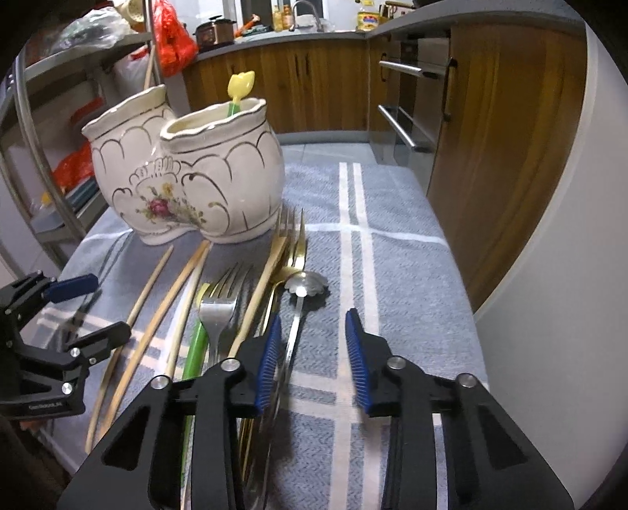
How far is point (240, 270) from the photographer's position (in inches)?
6.51

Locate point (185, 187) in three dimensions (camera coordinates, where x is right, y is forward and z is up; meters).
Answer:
(-0.085, 0.137, 0.047)

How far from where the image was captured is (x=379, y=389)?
0.070 metres

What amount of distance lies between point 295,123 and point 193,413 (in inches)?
65.08

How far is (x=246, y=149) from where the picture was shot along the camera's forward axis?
0.447 feet

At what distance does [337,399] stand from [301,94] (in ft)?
5.215

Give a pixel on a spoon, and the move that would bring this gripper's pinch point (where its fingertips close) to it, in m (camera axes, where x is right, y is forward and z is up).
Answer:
(304, 285), offset (-0.007, 0.020, 0.021)

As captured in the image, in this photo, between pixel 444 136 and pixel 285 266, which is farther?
pixel 444 136

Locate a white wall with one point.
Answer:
(569,275)

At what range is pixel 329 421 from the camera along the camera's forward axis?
0.099 meters

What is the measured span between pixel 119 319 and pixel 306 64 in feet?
5.080

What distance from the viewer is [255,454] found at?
0.087 metres

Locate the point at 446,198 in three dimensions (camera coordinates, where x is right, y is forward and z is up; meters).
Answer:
(0.294, 0.475, 0.136)

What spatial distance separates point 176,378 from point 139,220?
133mm

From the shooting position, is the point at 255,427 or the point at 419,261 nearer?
the point at 255,427

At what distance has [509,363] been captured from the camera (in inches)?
5.56

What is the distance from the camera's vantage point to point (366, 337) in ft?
0.322

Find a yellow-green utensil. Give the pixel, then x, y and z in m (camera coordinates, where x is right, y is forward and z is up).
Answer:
(240, 88), at (-0.060, 0.151, 0.136)

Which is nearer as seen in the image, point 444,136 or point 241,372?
point 241,372

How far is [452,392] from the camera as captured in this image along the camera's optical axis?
0.064 meters
